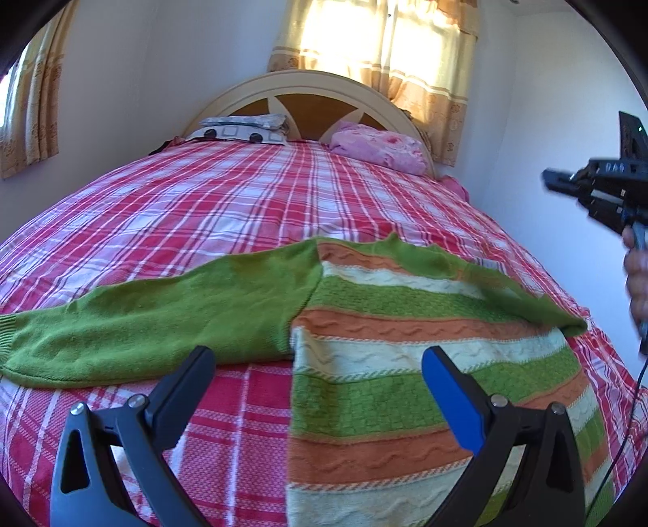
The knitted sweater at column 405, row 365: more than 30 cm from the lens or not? Nope
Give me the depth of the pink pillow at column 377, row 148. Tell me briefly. Roughly 118.2 cm from the viewpoint.
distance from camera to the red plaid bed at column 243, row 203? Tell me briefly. Around 43.9 cm.
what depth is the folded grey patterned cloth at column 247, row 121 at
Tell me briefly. Its depth is about 119.5 cm.
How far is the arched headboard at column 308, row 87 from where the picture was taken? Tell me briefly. The camera is 129.0 cm from the arched headboard at column 308, row 87.
